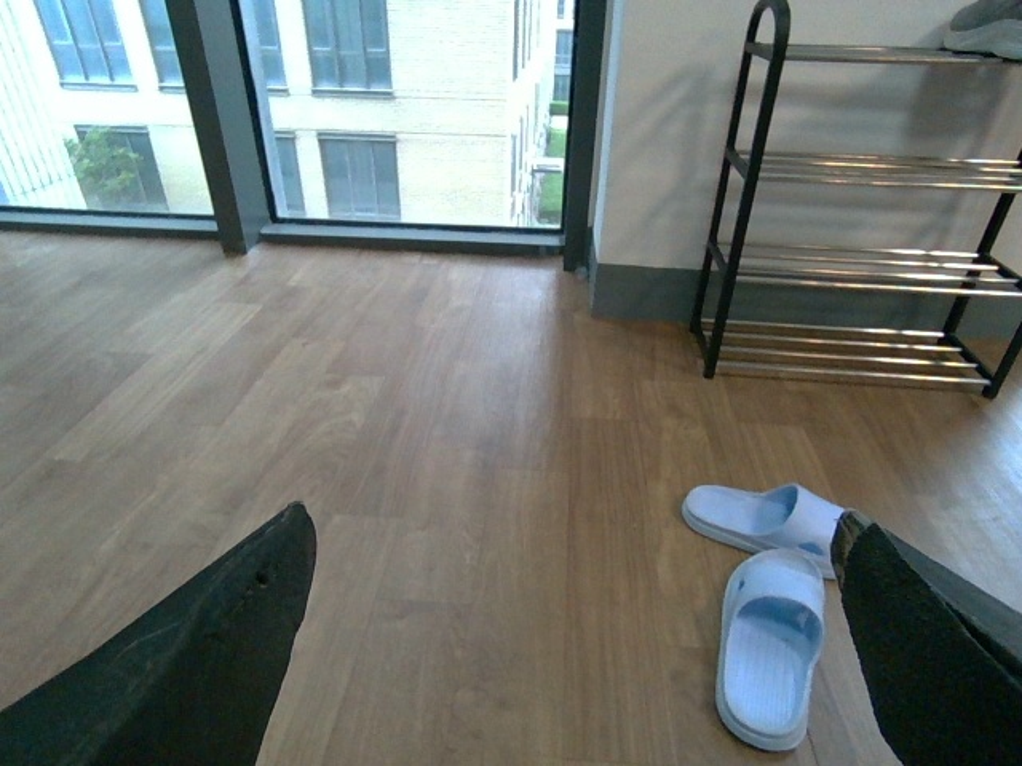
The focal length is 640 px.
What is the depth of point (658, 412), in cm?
100.6
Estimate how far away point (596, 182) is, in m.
1.355
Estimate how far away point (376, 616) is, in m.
0.677
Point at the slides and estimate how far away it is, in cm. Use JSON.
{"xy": [772, 647], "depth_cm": 62.6}
